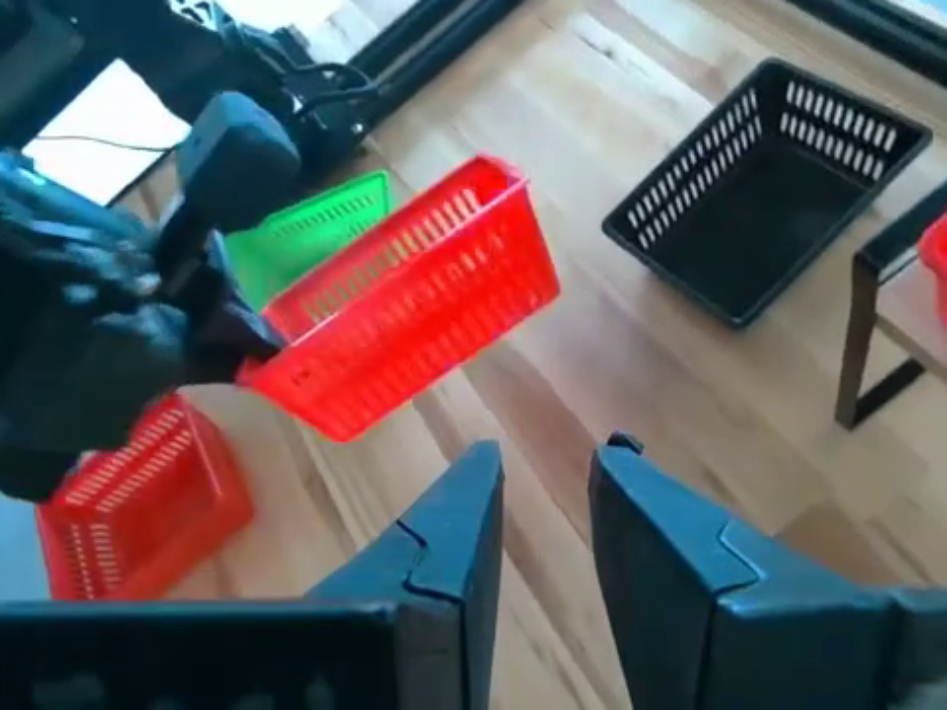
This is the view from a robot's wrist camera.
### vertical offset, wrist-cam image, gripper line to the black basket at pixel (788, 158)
Up by 0.031 m

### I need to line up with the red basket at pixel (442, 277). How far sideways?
Left by 0.029 m

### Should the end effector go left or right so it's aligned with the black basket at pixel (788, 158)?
Right

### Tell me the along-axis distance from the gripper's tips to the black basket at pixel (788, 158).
0.359 m

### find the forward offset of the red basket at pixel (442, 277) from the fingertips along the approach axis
0.178 m

